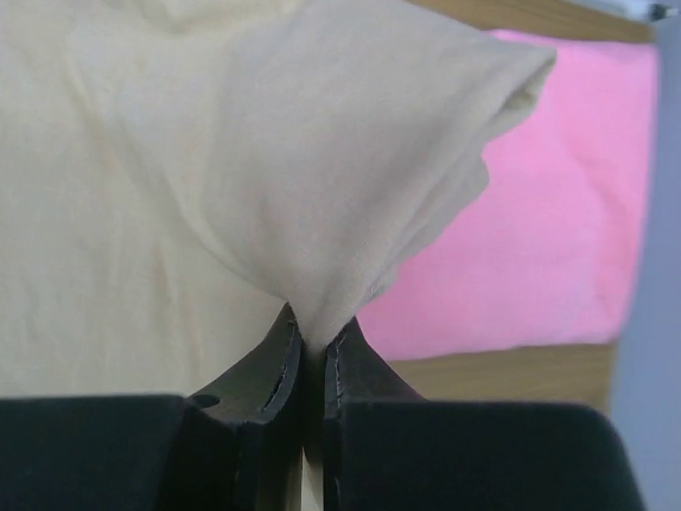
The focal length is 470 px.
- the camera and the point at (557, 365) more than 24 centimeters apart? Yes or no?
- Yes.
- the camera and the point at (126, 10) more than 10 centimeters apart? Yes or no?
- Yes.
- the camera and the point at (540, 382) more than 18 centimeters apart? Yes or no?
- Yes.
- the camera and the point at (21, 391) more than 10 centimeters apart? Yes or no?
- Yes.
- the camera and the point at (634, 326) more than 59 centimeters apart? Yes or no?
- No.
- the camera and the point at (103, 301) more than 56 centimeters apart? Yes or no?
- No.
